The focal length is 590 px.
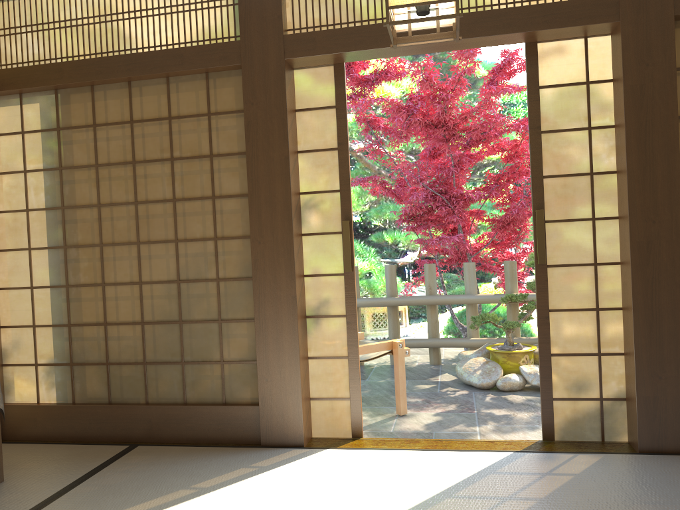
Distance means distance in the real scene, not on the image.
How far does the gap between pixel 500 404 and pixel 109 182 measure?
125 inches

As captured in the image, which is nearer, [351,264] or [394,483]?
[394,483]

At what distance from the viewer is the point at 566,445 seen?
3217mm

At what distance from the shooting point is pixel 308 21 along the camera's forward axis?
3417 mm

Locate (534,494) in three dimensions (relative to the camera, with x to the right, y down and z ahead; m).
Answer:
(0.86, 1.06, 2.61)

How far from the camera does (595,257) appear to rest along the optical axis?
3251 millimetres

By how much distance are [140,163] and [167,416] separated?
1.56 meters

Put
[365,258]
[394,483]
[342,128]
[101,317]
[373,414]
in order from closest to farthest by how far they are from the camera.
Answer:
[394,483], [342,128], [101,317], [373,414], [365,258]

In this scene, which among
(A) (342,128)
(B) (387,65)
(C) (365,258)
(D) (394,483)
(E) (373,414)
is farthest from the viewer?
(C) (365,258)

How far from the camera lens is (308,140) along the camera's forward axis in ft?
11.6

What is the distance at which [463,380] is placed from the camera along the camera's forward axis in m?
5.04

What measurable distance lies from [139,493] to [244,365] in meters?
0.94

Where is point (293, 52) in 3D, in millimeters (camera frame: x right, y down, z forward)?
(-262, -1149, 3347)

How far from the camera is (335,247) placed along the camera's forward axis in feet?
11.6

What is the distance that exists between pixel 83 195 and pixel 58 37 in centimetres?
101

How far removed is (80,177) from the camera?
3720 millimetres

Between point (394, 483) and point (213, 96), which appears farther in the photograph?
point (213, 96)

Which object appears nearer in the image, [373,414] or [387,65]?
[373,414]

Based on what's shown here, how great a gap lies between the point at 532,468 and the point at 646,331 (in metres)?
0.92

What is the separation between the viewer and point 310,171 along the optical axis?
3550 mm

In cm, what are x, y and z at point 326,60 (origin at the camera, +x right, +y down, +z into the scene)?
(-8, -113, 342)

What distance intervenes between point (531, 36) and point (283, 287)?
194 cm

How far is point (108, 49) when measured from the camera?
3662mm
